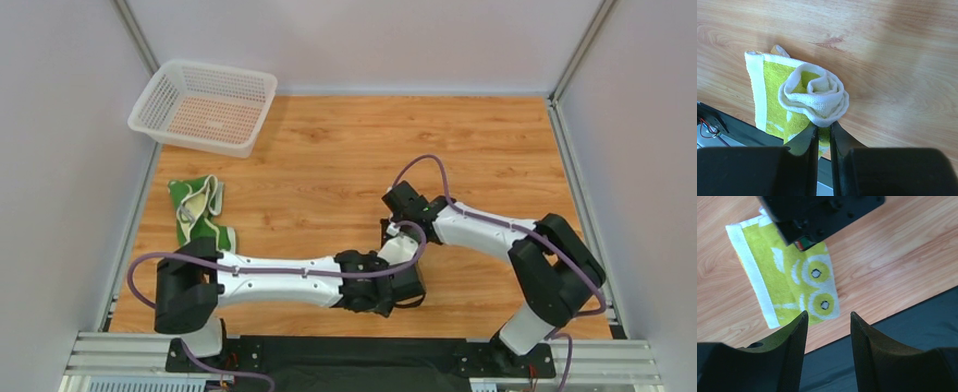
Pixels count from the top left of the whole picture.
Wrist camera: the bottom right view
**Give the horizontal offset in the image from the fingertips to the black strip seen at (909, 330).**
Right 112 mm

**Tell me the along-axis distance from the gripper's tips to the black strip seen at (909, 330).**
26 mm

